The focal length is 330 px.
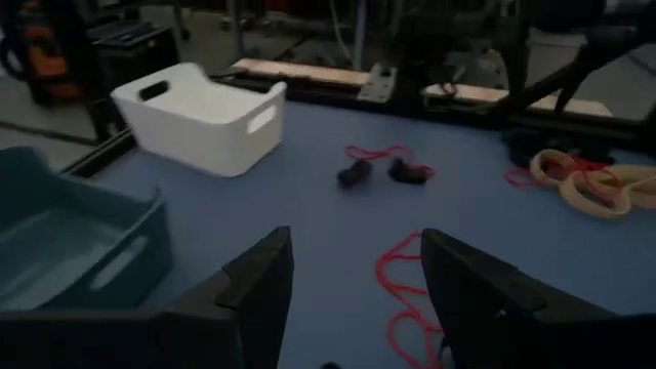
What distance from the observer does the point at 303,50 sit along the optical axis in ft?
11.140

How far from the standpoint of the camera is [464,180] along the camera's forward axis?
42.3 centimetres

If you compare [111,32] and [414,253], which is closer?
[414,253]

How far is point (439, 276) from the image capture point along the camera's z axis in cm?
9.3

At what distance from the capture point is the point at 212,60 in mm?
3065

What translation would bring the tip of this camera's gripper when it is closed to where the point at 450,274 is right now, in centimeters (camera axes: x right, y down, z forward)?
(2.1, 0.4, -2.3)

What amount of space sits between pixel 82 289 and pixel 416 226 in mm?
294

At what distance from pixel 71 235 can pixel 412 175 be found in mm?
379

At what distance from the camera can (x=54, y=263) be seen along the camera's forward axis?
306 mm

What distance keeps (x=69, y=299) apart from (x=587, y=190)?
51.6 centimetres

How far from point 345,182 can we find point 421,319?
179 mm

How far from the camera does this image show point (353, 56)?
292.2cm

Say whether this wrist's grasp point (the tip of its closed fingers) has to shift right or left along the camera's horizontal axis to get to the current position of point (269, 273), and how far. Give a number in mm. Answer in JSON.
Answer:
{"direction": "left", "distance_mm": 24}

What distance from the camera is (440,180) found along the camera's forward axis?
0.422 meters

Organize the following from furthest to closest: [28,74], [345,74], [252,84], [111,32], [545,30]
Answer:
[28,74] → [111,32] → [345,74] → [252,84] → [545,30]

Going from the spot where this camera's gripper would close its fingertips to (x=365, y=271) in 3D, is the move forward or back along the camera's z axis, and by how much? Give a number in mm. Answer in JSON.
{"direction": "forward", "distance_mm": 201}

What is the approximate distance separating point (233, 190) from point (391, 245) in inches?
7.76

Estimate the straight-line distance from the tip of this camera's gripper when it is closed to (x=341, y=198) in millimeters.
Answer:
282

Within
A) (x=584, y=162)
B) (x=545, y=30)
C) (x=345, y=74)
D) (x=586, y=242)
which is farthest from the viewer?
(x=345, y=74)

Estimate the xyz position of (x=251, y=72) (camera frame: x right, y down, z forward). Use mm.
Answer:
(-155, -227, 652)

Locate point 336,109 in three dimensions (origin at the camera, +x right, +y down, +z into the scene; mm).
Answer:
(11, -136, 576)

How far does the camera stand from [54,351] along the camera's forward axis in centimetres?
3.6

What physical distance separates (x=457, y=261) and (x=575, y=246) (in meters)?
0.342

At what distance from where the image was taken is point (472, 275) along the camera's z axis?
7.6 cm

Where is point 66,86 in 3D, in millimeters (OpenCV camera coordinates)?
(-1956, -746, 2429)

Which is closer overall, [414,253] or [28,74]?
[414,253]

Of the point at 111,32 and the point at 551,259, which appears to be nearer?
the point at 551,259
